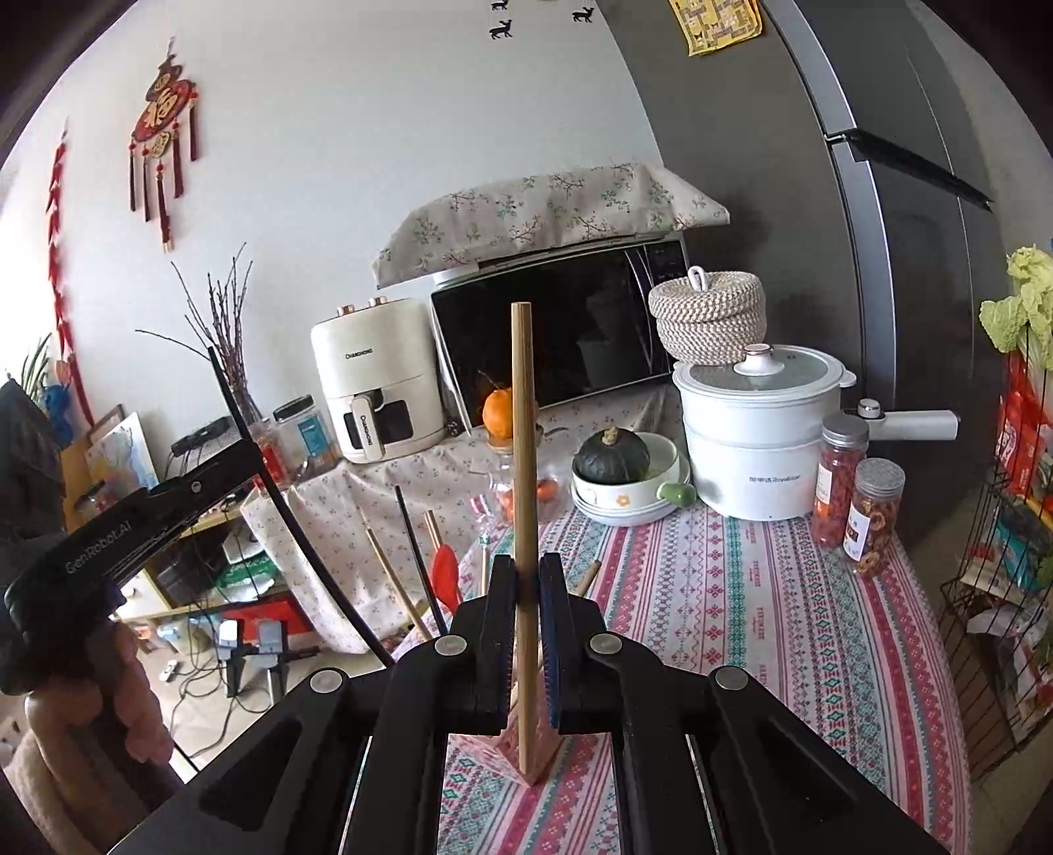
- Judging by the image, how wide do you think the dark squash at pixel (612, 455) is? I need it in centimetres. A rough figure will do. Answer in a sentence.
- The dark squash at pixel (612, 455) has a width of 10 cm.
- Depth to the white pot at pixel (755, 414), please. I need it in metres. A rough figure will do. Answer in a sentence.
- The white pot at pixel (755, 414) appears at a camera distance of 0.39 m.
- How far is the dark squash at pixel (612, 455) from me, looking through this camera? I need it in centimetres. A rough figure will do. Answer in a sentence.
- The estimated depth of the dark squash at pixel (612, 455) from the camera is 53 cm.
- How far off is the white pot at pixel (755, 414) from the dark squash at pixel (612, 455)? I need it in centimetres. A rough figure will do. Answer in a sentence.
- The distance of the dark squash at pixel (612, 455) from the white pot at pixel (755, 414) is about 20 cm.
